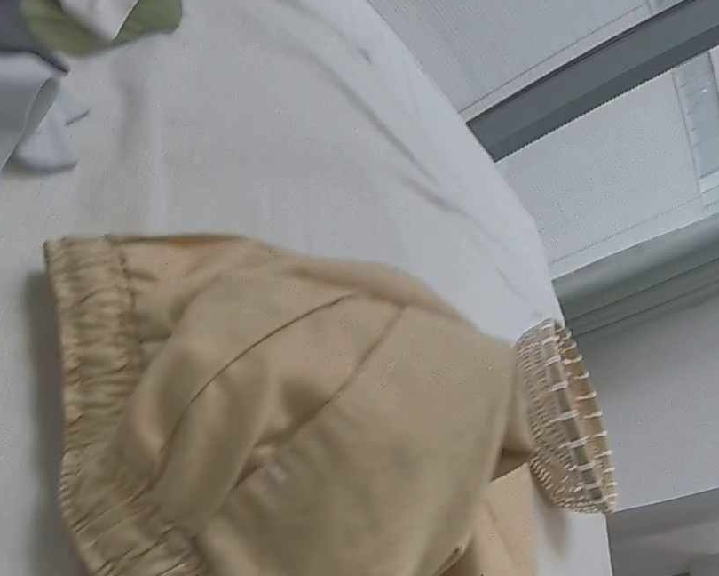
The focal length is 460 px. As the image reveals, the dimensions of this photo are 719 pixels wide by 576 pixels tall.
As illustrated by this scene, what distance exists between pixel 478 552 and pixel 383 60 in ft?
2.627

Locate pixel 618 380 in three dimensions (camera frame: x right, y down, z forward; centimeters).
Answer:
(113.3, 35.7, 190.3)

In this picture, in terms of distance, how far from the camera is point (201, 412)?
0.114 m

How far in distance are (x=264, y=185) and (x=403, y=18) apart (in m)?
1.140

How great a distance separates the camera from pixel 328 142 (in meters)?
0.441

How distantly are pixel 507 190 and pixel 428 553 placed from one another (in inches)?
56.04

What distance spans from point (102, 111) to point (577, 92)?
142.9cm

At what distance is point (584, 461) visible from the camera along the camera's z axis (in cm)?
48.0

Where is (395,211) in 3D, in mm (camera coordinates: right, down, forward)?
(39, -82, 502)

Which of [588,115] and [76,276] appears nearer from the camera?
[76,276]

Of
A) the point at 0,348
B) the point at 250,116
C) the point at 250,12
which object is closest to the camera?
the point at 0,348

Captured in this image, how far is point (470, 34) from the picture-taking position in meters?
1.276

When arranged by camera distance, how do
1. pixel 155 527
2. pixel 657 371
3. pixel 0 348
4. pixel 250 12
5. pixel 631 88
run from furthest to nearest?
pixel 657 371, pixel 631 88, pixel 250 12, pixel 0 348, pixel 155 527

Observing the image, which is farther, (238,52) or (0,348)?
(238,52)

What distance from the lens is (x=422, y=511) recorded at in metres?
0.133

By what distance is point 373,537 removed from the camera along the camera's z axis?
0.124m

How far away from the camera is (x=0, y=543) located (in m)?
0.102

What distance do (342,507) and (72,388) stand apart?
0.096 m

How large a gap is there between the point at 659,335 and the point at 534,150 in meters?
1.039

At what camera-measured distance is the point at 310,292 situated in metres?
0.154

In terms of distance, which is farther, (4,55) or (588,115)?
(588,115)

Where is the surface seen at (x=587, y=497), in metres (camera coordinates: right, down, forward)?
(0.280, 0.233, 0.499)

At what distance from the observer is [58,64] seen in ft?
0.568
